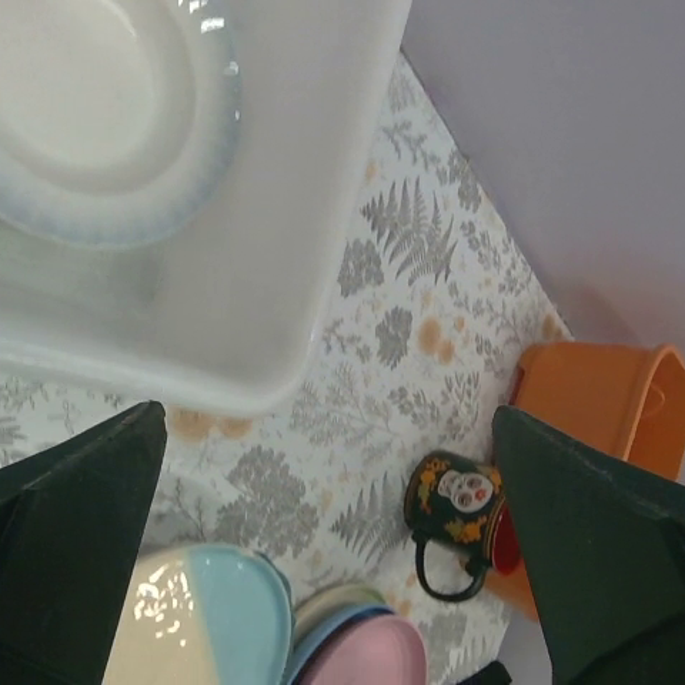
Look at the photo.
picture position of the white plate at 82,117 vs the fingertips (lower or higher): Higher
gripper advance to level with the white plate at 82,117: 22.3cm
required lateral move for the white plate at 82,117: Left
